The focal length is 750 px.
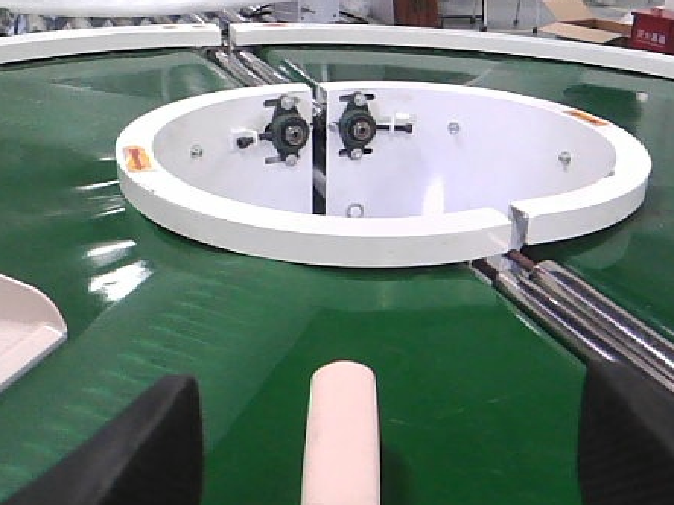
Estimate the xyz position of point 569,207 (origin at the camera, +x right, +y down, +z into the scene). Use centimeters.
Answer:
(23.1, -4.5, 73.2)

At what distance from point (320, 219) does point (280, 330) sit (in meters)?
0.135

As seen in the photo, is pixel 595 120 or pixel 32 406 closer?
pixel 32 406

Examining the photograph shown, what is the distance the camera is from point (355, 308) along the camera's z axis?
62.4 cm

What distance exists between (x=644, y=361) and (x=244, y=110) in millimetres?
709

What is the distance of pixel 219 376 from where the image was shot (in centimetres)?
53.8

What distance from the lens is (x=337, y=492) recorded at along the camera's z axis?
14.09 inches

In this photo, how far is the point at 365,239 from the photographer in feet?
2.193

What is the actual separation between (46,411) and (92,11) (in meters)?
1.664

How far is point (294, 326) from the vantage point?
1.960 ft

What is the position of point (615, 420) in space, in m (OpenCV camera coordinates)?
(0.040, 0.024, 0.106)

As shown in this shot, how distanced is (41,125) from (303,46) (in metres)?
0.744

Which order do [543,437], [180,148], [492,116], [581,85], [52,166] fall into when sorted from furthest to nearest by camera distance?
[581,85] > [492,116] > [180,148] > [52,166] > [543,437]

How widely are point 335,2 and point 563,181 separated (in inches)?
51.17

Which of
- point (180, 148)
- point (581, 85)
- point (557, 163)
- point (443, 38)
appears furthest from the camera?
point (443, 38)

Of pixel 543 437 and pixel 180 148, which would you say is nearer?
pixel 543 437

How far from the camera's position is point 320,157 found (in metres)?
1.196

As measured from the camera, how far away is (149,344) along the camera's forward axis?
574 millimetres

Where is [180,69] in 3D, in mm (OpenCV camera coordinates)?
(-289, -341, 1411)

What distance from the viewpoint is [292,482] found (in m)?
0.445

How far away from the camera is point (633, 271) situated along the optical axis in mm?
696

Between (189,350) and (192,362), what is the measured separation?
0.016 meters

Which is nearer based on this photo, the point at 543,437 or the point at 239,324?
the point at 543,437
